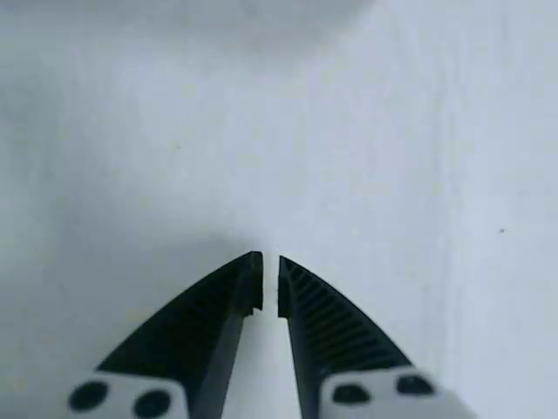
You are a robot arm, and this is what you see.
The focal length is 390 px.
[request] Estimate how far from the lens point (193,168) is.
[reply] 14.4 cm
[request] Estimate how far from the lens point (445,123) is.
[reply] 16.0 cm
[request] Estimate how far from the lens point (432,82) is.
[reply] 16.2 cm
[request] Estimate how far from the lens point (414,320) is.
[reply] 14.5 cm
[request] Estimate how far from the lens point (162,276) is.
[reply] 13.8 cm
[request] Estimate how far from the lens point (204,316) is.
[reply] 10.3 cm
